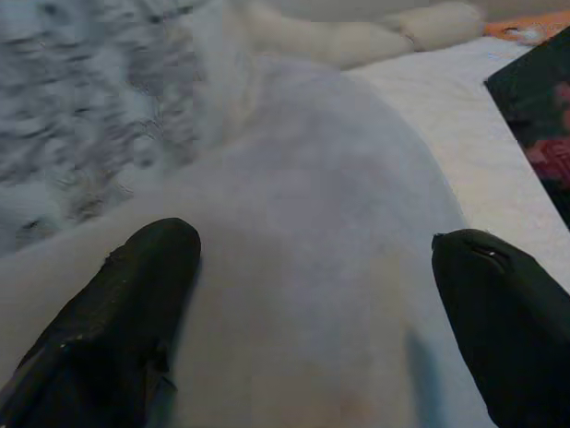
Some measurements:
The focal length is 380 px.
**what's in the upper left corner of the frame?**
patterned grey and white fabric

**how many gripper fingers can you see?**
Two gripper fingers are visible.

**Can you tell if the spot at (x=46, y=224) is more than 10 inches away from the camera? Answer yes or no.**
no

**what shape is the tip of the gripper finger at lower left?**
The tip is rounded.

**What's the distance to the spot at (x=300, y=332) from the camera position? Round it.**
Close to 4 inches.

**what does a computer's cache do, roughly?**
It keeps frequently used data close at hand so it can be accessed faster.

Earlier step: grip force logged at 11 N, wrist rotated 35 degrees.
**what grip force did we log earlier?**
The logged grip force was 11 N.

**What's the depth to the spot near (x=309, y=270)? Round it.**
The depth is 5 inches.

